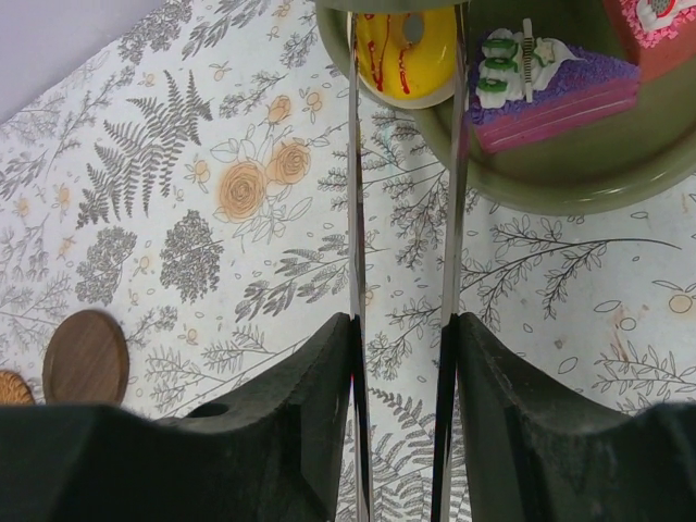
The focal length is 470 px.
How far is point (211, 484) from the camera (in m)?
0.051
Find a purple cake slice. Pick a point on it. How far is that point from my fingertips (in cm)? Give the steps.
Where the fingertips would meet: at (404, 324), depth ~ 14.9 cm
Purple cake slice: at (550, 88), depth ~ 19.4 cm
Ahead = object depth - fingertip depth = 19.4 - 14.9 = 4.5 cm
Right of the fingertips ~ 6.0 cm
Down from the fingertips ~ -9.2 cm
Straight-line distance = sqrt(ahead**2 + right**2 + down**2) = sqrt(4.5**2 + 6.0**2 + (-9.2)**2) = 11.9 cm
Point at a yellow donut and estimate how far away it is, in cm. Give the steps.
Location: (407, 49)
Edges: (358, 63), (454, 55)
Apparent size = sqrt((454 - 358)**2 + (63 - 55)**2) = 96 px
Real size ~ 3.7 cm
Depth = focal length * real size / apparent size = 470 * 3.7 / 96 = 18.1 cm
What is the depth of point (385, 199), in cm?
26.1
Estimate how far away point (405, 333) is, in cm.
24.7
